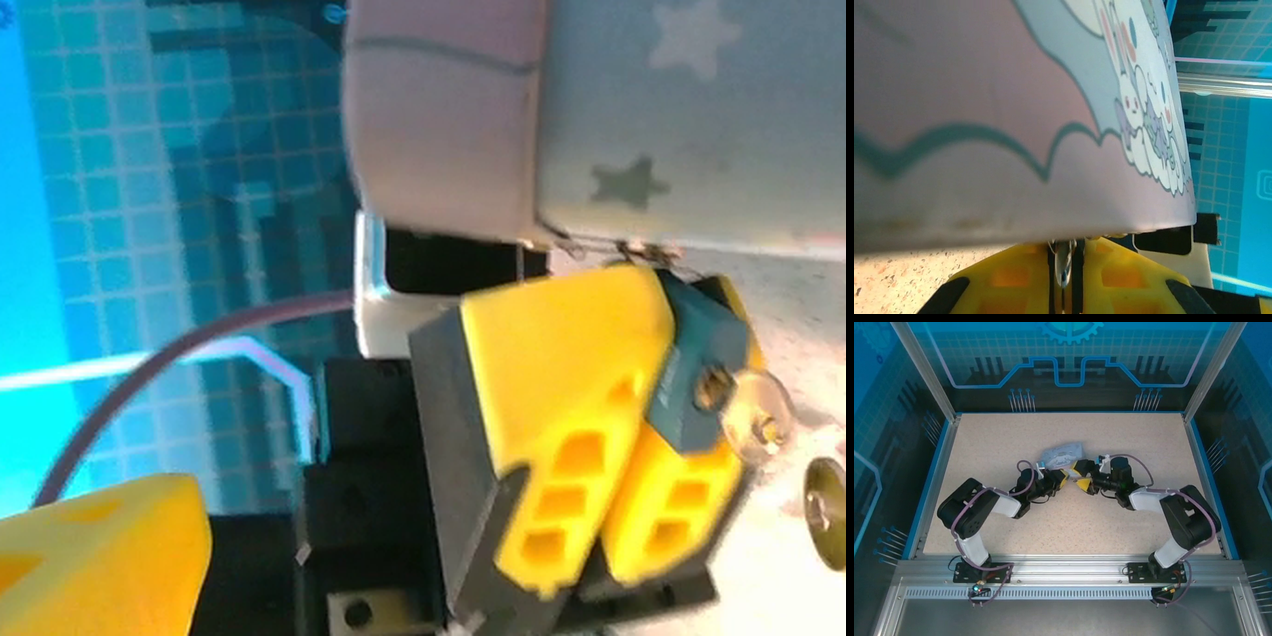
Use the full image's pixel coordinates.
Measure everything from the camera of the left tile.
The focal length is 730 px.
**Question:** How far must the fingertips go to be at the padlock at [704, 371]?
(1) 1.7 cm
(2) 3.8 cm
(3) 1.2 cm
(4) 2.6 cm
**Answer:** (2)

